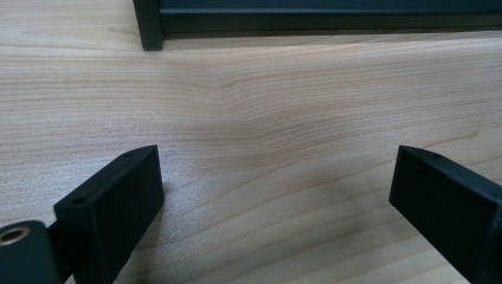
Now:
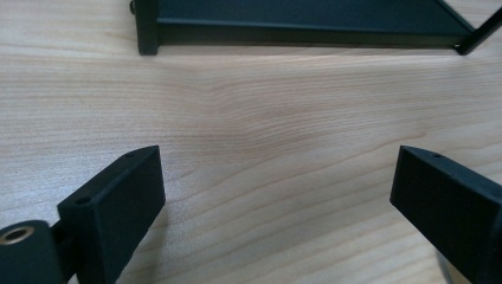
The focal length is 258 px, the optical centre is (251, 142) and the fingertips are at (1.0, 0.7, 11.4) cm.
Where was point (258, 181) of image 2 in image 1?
[270, 192]
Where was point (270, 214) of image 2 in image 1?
[280, 231]
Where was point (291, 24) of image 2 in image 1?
[312, 9]
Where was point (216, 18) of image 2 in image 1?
[225, 7]
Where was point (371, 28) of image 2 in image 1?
[407, 10]
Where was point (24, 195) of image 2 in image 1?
[11, 208]
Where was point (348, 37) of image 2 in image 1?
[381, 21]
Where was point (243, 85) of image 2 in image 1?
[256, 81]
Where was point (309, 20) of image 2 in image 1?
[333, 4]
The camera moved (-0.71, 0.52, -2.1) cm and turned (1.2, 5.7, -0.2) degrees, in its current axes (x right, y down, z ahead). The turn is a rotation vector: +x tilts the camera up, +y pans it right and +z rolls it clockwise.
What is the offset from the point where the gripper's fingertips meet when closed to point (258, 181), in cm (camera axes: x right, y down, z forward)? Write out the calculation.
Match in image 1: (270, 192)
Lens distortion: small
Without the rotation = (270, 192) rotated by (-1.2, -5.7, 0.2) degrees = (244, 198)
Parallax in y = 198 − 181 = 17 px
Pixels from centre = 198 − 142 = 56 px
Depth = (focal length × move down − pixels from centre × move ahead) ÷ parallax = (258 × 0.52 − 56 × (-2.1)) ÷ 17 = (134.16 − (-117.6)) ÷ 17 = 251.76 ÷ 17 = 14.8 cm
Right of the camera = (x − centre x) × depth ÷ focal length = (258 − 251) × 14.8 ÷ 258 = 0.4 cm
Down from the camera = (y − centre y) × depth ÷ focal length = (181 − 142) × 14.8 ÷ 258 = 2.2 cm
From the fingertips = (right, down, depth) − fingertips = (0.4, 2.2, 14.8) − (1.0, 0.7, 11.4) = (-0.6, 1.5, 3.4) cm
Is that point where the fingertips would close? no
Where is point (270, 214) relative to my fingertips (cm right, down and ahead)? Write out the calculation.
Match in image 1: (280, 231)
Lens distortion: small
Without the rotation = (280, 231) rotated by (-1.2, -5.7, 0.2) degrees = (254, 237)
Parallax in y = 237 − 214 = 23 px
Pixels from centre = 237 − 142 = 95 px
Depth = (focal length × move down − pixels from centre × move ahead) ÷ parallax = (258 × 0.52 − 95 × (-2.1)) ÷ 23 = (134.16 − (-199.5)) ÷ 23 = 333.66 ÷ 23 = 14.5 cm
Right of the camera = (x − centre x) × depth ÷ focal length = (270 − 251) × 14.5 ÷ 258 = 1.1 cm
Down from the camera = (y − centre y) × depth ÷ focal length = (214 − 142) × 14.5 ÷ 258 = 4.0 cm
From the fingertips = (right, down, depth) − fingertips = (1.1, 4.0, 14.5) − (1.0, 0.7, 11.4) = (0.1, 3.3, 3.1) cm
Is that point where the fingertips would close? no
